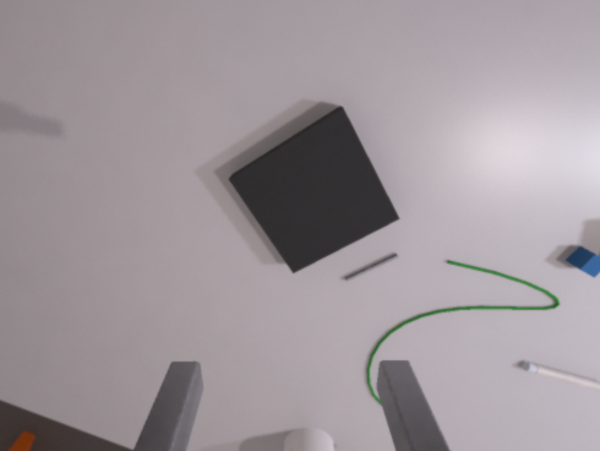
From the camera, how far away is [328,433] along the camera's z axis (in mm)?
582

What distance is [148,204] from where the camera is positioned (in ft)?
1.371

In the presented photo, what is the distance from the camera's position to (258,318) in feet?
1.597

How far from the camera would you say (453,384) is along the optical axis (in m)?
0.539

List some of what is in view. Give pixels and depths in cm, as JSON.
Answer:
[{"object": "marker", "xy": [563, 376], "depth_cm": 51.7}, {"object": "block", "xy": [587, 261], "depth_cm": 43.0}, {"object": "box", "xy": [315, 191], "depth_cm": 38.7}]

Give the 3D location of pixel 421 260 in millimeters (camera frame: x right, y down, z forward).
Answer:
(163, 48, 453)

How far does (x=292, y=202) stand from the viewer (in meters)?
0.392

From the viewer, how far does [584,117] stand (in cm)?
38.9

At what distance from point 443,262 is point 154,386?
19.74 inches

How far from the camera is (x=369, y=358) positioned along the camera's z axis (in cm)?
51.7

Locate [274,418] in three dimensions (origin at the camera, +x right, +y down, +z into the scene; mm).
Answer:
(-46, 342, 568)

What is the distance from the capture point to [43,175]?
40.2 cm
